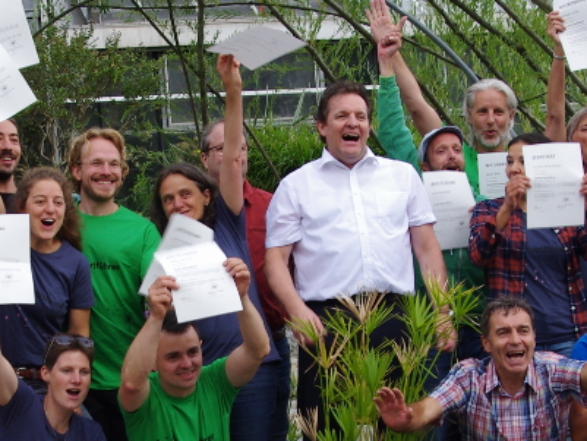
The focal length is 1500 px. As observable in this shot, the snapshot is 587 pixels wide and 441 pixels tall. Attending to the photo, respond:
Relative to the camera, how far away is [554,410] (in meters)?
5.63

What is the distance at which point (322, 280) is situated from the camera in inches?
239

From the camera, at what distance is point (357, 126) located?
6.12 m

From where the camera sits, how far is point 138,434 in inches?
223

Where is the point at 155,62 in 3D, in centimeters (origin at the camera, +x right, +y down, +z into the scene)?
(-131, -149, 1434)

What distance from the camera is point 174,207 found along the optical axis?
588 cm

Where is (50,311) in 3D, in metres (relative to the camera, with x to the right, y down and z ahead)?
(-0.94, 0.35, 5.80)

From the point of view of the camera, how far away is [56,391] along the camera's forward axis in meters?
5.34

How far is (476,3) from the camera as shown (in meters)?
8.74

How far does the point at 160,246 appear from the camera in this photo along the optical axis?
5517mm

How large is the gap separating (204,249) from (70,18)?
1147 cm

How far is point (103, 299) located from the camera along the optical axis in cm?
600

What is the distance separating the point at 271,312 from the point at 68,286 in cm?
95

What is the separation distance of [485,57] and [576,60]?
2.22 m

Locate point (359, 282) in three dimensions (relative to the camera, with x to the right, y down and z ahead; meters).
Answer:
(0.26, 0.25, 6.01)

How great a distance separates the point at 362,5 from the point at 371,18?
2.96m
